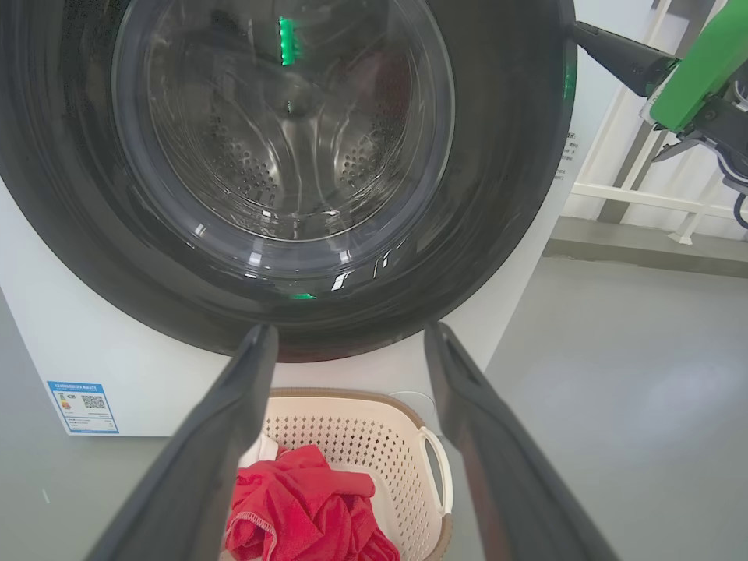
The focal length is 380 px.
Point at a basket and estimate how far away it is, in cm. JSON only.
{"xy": [368, 433], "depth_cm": 52.7}
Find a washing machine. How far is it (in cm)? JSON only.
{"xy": [289, 164], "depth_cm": 38.7}
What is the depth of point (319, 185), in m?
0.399
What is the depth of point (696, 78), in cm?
17.9
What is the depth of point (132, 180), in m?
0.339
